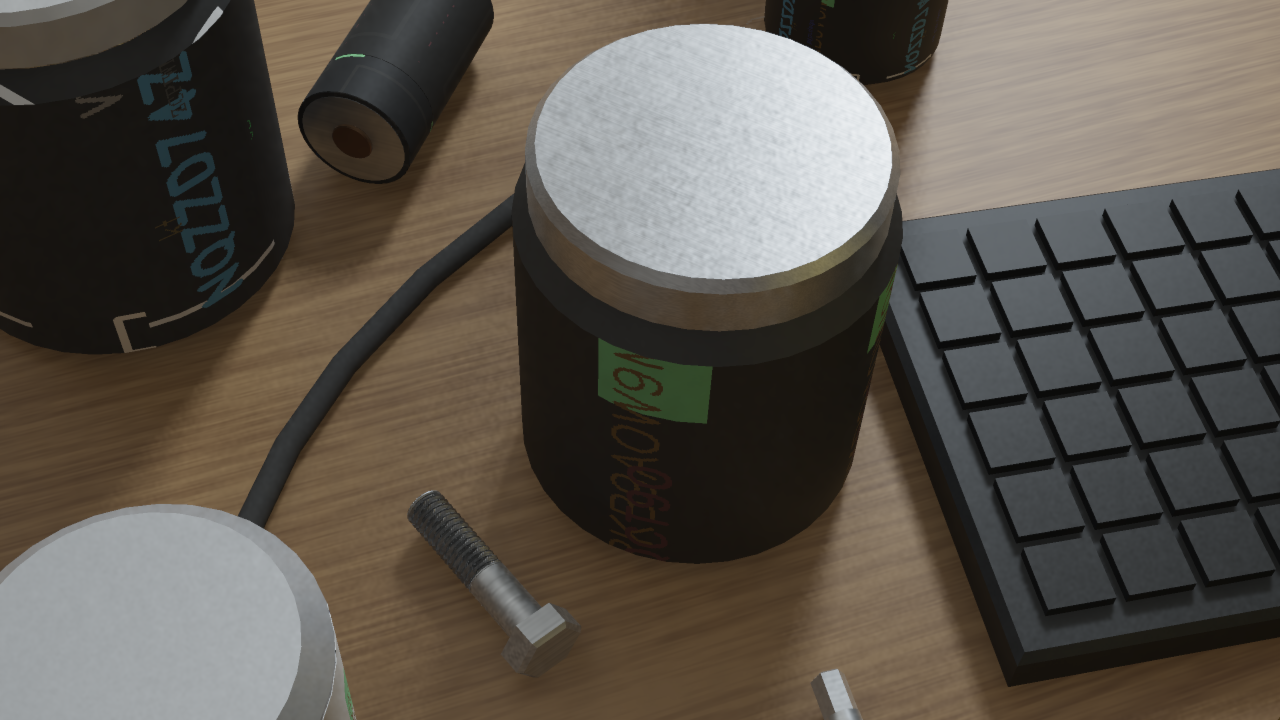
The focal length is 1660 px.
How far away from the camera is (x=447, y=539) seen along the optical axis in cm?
37.6

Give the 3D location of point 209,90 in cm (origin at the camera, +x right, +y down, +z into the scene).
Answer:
(-9.6, -6.0, 37.2)

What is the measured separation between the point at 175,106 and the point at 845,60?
0.20 metres

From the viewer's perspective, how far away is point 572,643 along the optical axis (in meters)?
0.37

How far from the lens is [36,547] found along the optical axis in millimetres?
234

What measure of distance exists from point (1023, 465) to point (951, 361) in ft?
0.11

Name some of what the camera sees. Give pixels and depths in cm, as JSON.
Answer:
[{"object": "jar", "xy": [701, 287], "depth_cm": 31.0}, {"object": "battery", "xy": [391, 84], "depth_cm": 43.9}]

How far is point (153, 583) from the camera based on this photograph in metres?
0.23

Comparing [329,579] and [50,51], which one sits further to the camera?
[329,579]

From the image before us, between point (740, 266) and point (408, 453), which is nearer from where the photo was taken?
point (740, 266)

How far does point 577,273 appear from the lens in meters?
0.32

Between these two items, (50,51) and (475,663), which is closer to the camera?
(50,51)

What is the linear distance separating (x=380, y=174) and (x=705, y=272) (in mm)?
169

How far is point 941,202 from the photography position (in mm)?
461

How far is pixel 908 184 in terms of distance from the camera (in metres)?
0.47

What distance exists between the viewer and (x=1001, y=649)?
0.37 m

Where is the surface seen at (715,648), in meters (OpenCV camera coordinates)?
(0.017, 0.065, 0.375)

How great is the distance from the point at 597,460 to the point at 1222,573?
14.2 cm
